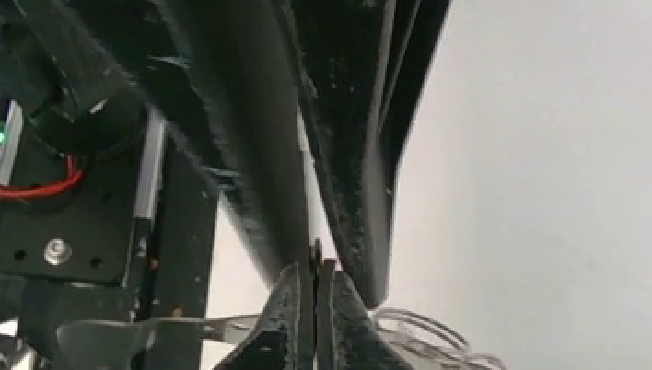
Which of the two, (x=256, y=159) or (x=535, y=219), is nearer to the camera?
(x=256, y=159)

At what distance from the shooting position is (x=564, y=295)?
0.479 metres

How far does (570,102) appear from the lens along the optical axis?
547mm

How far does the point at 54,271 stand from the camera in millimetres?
422

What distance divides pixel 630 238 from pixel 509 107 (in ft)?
0.380

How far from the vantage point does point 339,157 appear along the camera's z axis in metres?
0.132

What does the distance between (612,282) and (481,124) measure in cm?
13.0

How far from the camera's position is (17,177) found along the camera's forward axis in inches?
17.41

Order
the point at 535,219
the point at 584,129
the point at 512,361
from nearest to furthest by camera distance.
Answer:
the point at 512,361 → the point at 535,219 → the point at 584,129

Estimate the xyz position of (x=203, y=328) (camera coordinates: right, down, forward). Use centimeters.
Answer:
(-6.7, 7.9, 43.5)

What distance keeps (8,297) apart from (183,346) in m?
0.096

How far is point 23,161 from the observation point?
0.447 m

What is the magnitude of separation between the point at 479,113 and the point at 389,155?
1.251 feet

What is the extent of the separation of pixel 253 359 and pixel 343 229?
5.0 cm

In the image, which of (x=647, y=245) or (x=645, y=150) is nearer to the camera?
(x=647, y=245)

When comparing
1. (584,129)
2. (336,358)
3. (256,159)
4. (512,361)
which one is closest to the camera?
(336,358)

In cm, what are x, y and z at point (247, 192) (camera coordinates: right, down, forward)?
(-1.4, 0.1, 14.0)

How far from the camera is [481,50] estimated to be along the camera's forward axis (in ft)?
1.819

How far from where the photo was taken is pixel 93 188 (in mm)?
447

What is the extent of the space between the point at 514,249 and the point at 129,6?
1.334 ft

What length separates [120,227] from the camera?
1.443 feet

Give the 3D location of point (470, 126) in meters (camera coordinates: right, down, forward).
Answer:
(0.095, -0.038, 0.523)
